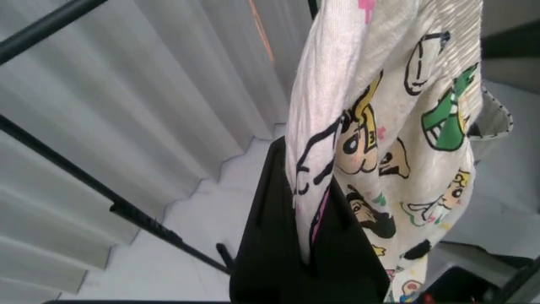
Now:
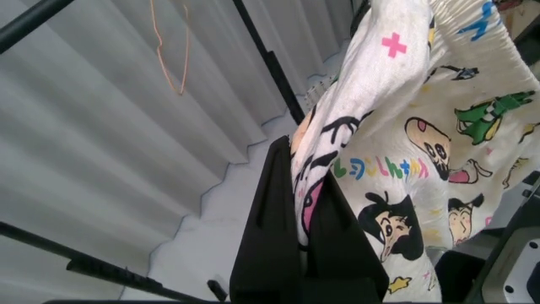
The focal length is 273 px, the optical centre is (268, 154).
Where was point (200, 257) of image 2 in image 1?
[212, 220]
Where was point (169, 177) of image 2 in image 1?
[196, 140]
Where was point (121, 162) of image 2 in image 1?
[156, 118]
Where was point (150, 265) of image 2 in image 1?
[164, 217]
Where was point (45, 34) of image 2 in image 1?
out of view
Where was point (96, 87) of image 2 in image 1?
[146, 41]
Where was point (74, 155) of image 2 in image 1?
[115, 103]
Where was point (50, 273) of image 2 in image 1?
[77, 206]
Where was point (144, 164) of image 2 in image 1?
[176, 123]
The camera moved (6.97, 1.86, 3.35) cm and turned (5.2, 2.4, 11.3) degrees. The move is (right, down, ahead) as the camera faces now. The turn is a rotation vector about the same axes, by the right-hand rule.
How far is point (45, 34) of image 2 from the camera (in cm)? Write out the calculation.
Match in image 1: out of view, so can't triangulate
Depth by eye ≈ 89.3 cm
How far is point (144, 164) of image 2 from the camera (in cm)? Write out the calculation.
Match in image 1: (176, 123)
Lens distortion: small
With the camera's turn undone = (176, 123) rotated by (-5.2, -2.4, -11.3) degrees = (162, 167)
Disparity in x = 162 - 144 = 18 px
Pixels from centre = 162 - 268 = -106 px
Depth = (focal length * move right - pixels from centre * move ahead) / disparity = (273 * 6.97 - (-106) * 3.35) / 18 = (1902.81 - (-355.1)) / 18 = 2257.91 / 18 = 125.4 cm
